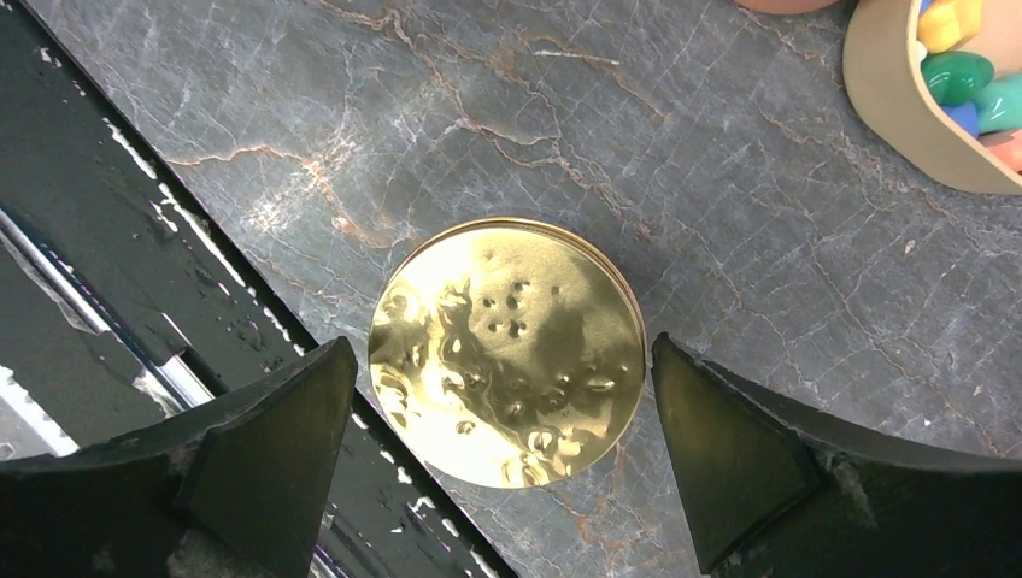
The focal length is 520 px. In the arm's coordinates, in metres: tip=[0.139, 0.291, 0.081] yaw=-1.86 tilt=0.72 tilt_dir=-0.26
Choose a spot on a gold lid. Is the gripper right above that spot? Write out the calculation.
Gold lid: pixel (509, 336)
Spot straight below the gripper: (503, 348)
Offset right in the picture ≈ 0.002 m
Offset up in the picture ≈ 0.004 m
Picture right, in the arm's axes = (cos(yaw), sin(yaw)) = (cos(-1.86), sin(-1.86)) = (-0.285, -0.958)
Picture up, in the arm's axes = (-sin(yaw), cos(yaw)) = (0.958, -0.285)
Move = offset right × picture right + offset up × picture up = 0.002 × (-0.285, -0.958) + 0.004 × (0.958, -0.285) = (0.003, -0.003) m
Goal = tip + move = (0.139, 0.291) + (0.003, -0.003) = (0.142, 0.288) m
Length of the move = √(0.003² + (-0.003)²) = 0.004 m
Lined up (within 0.02 m)? 0.004 < 0.02, so yes
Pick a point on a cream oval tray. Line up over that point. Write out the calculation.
Cream oval tray: pixel (899, 111)
Spot straight below the gripper: (503, 348)
Offset right in the picture ≈ 0.131 m
Offset up in the picture ≈ 0.071 m
Picture right, in the arm's axes = (cos(yaw), sin(yaw)) = (cos(-1.86), sin(-1.86)) = (-0.285, -0.958)
Picture up, in the arm's axes = (-sin(yaw), cos(yaw)) = (0.958, -0.285)
Move = offset right × picture right + offset up × picture up = 0.131 × (-0.285, -0.958) + 0.071 × (0.958, -0.285) = (0.031, -0.146) m
Goal = tip + move = (0.139, 0.291) + (0.031, -0.146) = (0.170, 0.145) m
Length of the move = √(0.031² + (-0.146)²) = 0.149 m
Already lined up (within 0.02 m)? 0.149 ≥ 0.02, so no
